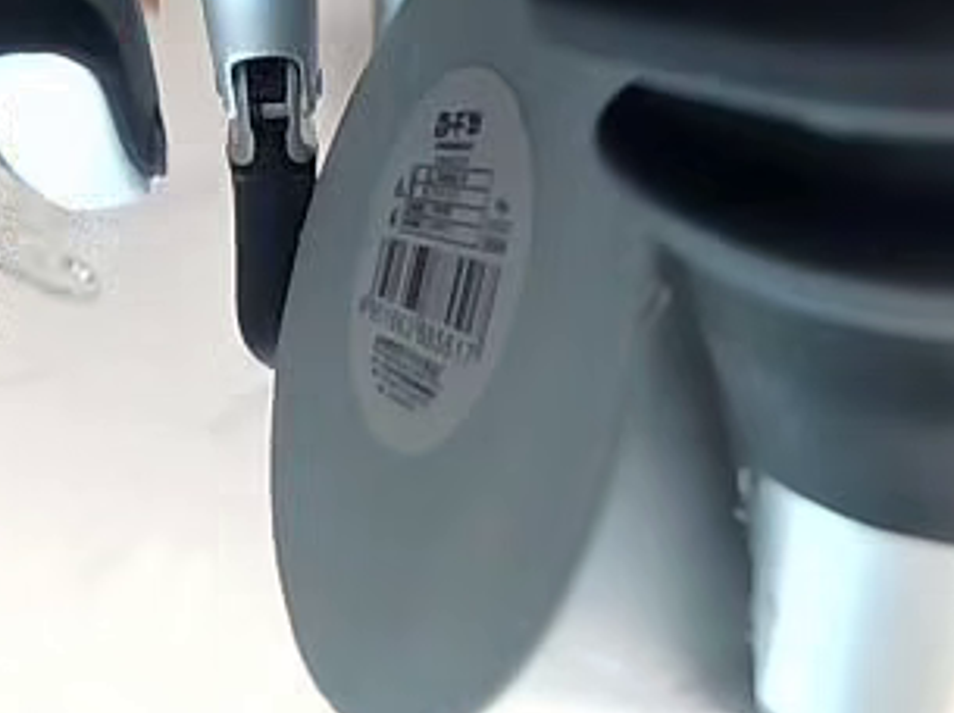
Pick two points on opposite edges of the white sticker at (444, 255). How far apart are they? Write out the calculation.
True size: about 4.1 cm
Edges: (394, 446), (492, 74)
Size in the image = sqrt((492 - 394)^2 + (446 - 74)^2) = 385 px
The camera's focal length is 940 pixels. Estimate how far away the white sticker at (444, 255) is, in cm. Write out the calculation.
Distance from the camera = focal length * true size / size in the image = 940 * 4.1 / 385 = 10.0 cm
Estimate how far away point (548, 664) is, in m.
0.077
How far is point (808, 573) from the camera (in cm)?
7.0
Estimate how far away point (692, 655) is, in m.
0.078
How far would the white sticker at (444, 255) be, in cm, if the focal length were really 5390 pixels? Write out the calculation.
Distance from the camera = focal length * true size / size in the image = 5390 * 4.1 / 385 = 57.4 cm
